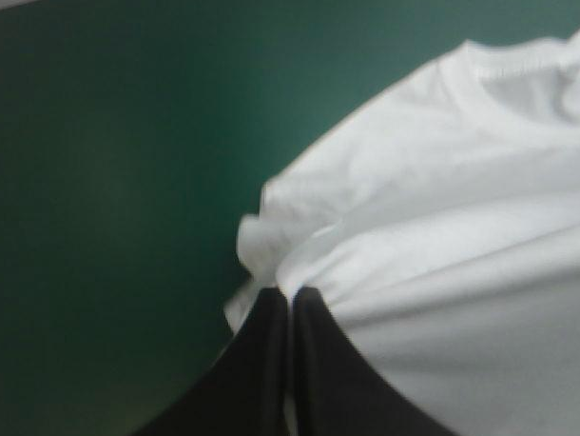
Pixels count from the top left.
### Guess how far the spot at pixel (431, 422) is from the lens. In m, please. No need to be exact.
Somewhere near 0.07 m.

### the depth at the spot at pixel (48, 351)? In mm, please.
Maybe 363 mm.

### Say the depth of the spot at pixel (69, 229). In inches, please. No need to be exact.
The spot at pixel (69, 229) sits about 15 in away.

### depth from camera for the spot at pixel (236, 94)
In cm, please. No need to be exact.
Approximately 40 cm.

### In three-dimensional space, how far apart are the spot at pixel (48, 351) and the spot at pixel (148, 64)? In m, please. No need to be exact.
Estimated: 0.25 m.

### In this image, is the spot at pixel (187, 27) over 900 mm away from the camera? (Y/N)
N

